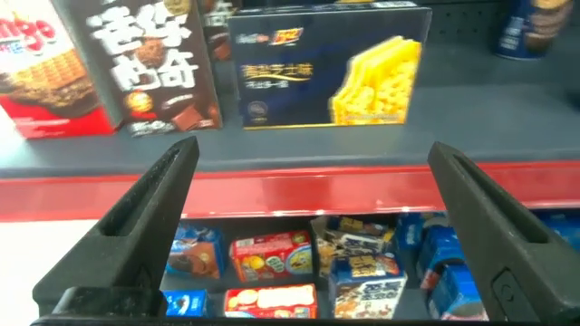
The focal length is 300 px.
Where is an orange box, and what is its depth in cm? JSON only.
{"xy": [281, 302], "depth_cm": 47.0}
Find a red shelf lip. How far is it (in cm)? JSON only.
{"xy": [351, 189], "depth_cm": 25.5}
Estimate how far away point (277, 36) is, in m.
0.24
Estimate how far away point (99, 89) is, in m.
0.27
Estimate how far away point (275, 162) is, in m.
0.26
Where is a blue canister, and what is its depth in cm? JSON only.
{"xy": [538, 16], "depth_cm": 37.6}
